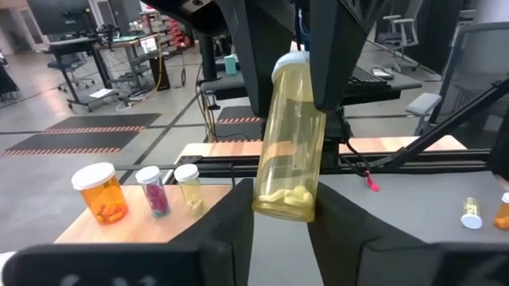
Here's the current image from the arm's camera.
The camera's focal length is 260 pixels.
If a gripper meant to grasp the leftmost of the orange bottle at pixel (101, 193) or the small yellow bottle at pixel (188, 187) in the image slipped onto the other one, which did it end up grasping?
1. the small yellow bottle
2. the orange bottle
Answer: 1
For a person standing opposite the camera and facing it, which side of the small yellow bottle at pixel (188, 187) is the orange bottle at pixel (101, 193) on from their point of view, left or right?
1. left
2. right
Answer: 2
